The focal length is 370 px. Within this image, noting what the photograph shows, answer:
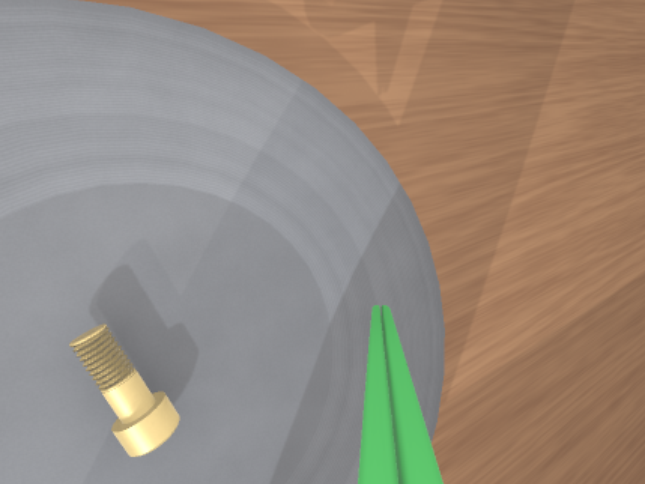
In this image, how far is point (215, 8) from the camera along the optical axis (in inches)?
6.25

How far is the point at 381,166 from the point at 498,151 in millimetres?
114

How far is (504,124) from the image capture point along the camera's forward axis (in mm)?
239

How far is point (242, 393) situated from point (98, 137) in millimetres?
113

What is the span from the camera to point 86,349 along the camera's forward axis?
12.6cm

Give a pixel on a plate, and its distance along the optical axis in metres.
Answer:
(184, 265), 0.151 metres

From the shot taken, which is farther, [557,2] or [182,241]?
[557,2]

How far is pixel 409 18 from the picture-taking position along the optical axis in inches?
8.02

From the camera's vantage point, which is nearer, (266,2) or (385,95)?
(266,2)

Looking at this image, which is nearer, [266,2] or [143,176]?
[143,176]

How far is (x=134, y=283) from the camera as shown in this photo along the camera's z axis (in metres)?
0.144

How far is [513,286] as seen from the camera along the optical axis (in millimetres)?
244

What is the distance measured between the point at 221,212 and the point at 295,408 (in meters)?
0.094

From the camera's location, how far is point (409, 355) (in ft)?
0.604

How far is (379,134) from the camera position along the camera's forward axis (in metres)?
0.196

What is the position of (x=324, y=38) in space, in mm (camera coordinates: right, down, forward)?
(1, -100, 181)

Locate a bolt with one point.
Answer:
(127, 394)

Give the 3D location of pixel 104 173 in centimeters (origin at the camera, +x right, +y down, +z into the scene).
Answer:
(-7.8, -2.5, 13.8)

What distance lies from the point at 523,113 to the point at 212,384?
0.254 meters
